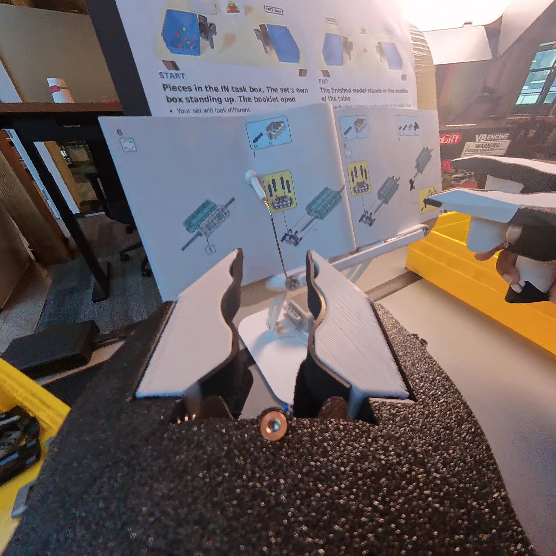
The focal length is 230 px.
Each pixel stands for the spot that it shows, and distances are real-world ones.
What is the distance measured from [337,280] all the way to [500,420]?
301mm

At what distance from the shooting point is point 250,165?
180 mm

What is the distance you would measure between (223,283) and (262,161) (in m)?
0.122

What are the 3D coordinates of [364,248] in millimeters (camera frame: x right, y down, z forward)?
(89, -31, 242)

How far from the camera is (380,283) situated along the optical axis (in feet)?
1.532

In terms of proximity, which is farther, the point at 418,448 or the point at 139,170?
the point at 139,170

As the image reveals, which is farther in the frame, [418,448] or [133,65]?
[133,65]

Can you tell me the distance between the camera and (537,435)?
0.788 ft

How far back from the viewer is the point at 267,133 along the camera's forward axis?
179 millimetres

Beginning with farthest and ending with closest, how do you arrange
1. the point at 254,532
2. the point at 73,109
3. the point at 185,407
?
the point at 73,109, the point at 185,407, the point at 254,532

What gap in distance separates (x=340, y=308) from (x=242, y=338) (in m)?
0.287

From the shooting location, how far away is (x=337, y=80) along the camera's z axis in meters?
0.214

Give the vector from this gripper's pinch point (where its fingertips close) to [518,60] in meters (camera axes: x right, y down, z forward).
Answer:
(2.516, -2.256, 2.285)

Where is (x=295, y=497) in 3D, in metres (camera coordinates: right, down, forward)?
(0.003, 0.040, 0.042)

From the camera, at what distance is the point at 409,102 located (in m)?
0.258

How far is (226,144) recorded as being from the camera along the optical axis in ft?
0.563

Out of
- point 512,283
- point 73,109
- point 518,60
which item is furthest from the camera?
point 518,60

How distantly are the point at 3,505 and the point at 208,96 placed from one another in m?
0.384

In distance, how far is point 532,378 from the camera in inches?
11.44

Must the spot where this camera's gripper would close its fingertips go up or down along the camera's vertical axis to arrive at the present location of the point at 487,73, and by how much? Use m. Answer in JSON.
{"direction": "up", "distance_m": 0.377}

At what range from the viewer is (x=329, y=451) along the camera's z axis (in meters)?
0.048

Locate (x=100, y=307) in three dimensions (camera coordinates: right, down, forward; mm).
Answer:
(-1122, 184, 1475)

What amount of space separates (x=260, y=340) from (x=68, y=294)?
1889 mm

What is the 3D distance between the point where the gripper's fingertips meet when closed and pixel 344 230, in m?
0.095

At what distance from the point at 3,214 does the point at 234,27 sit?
8.325 ft

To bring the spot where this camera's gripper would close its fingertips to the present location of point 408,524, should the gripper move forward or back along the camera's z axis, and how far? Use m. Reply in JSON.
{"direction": "back", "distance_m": 0.113}

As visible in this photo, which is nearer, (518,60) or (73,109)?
(73,109)
